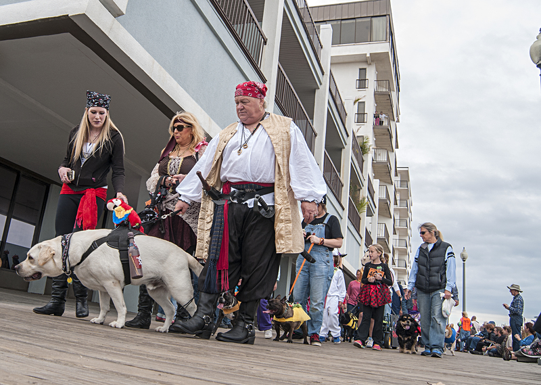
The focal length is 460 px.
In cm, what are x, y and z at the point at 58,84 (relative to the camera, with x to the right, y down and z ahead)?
(-313, -159, 673)

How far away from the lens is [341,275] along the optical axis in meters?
9.46

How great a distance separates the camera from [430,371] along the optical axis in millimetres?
3383

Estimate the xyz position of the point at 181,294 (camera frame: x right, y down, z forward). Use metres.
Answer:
(-0.77, 0.88, 3.94)

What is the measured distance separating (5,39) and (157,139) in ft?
11.3

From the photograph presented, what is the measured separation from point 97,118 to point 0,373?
11.8 feet

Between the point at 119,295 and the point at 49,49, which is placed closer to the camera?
the point at 119,295

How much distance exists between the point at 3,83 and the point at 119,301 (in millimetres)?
4661

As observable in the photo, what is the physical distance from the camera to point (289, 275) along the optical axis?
1741cm

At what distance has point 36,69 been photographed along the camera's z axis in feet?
20.3

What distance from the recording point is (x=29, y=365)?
1.41m

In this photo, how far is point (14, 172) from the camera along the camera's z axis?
36.4ft

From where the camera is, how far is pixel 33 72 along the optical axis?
20.7 feet

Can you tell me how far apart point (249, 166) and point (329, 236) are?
9.74 feet

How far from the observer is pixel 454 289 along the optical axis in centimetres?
720

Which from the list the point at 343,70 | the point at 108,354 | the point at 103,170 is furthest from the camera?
the point at 343,70

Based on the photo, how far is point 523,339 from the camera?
13.4m

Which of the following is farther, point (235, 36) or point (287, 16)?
point (287, 16)

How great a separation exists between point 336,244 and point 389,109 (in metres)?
34.7

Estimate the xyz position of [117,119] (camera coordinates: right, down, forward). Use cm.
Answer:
(-262, -125, 778)

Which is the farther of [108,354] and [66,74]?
[66,74]

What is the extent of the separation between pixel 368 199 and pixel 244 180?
27.0 metres

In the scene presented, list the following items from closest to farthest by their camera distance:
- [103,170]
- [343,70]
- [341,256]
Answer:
[103,170] < [341,256] < [343,70]
